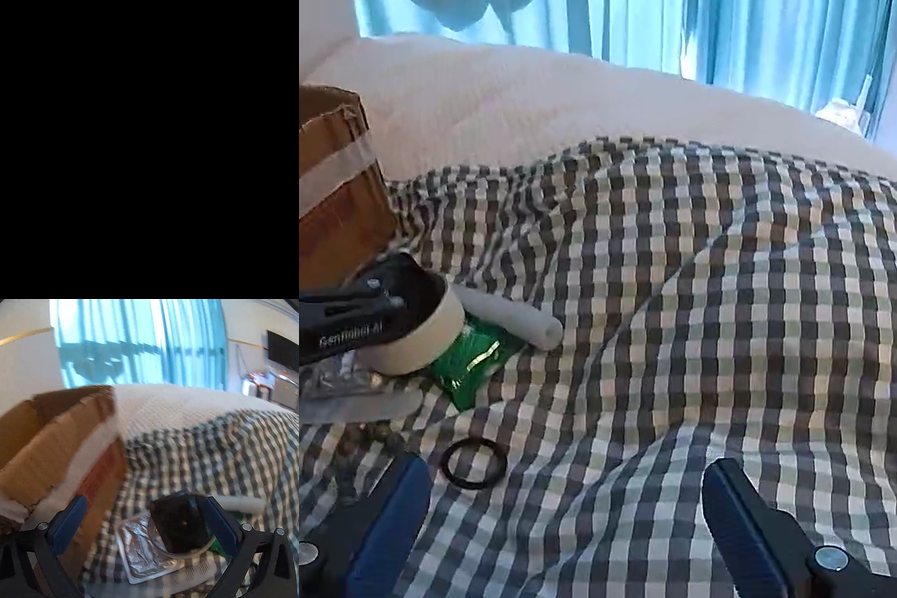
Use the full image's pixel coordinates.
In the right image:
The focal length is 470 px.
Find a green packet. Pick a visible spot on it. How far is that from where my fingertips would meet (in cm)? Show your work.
Where the fingertips would meet: at (571, 468), depth: about 12.9 cm
Green packet: at (471, 361), depth: about 31.3 cm
Ahead = object depth - fingertip depth = 31.3 - 12.9 = 18.4 cm
Right of the fingertips: about -6.6 cm
Down from the fingertips: about -2.1 cm
Total distance = sqrt(ahead^2 + right^2 + down^2) = sqrt(18.4^2 + (-6.6)^2 + (-2.1)^2) = 19.7 cm
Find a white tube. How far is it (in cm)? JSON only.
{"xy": [512, 319], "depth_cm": 31.3}
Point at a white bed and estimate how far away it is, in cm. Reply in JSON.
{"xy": [530, 87], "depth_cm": 49.3}
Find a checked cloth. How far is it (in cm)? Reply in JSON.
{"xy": [797, 322], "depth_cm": 23.5}
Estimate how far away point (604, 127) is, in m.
0.415
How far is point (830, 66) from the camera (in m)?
1.511
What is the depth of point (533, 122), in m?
0.440
